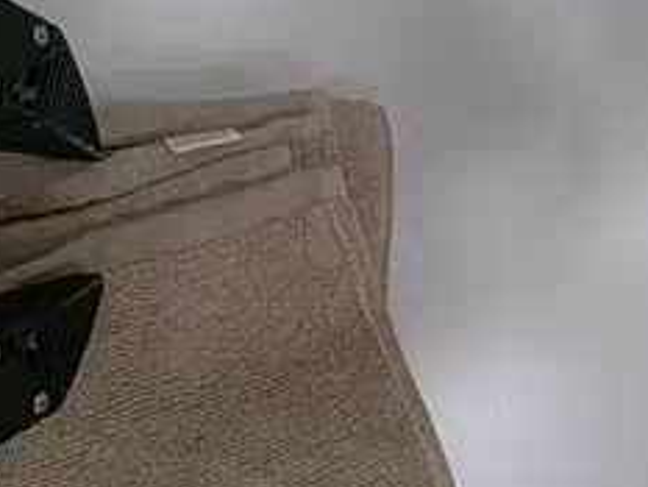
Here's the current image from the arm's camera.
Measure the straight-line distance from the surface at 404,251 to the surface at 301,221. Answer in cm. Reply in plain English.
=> The direct distance between the surface at 404,251 and the surface at 301,221 works out to 7.5 cm.
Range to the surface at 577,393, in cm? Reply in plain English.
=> The surface at 577,393 is at a depth of 36.2 cm.
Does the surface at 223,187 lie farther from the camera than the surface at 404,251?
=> no
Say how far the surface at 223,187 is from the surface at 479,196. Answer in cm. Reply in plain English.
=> From the surface at 223,187 to the surface at 479,196 it is 15.3 cm.
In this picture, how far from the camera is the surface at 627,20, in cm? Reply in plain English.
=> The scene depth at the surface at 627,20 is 38.7 cm.
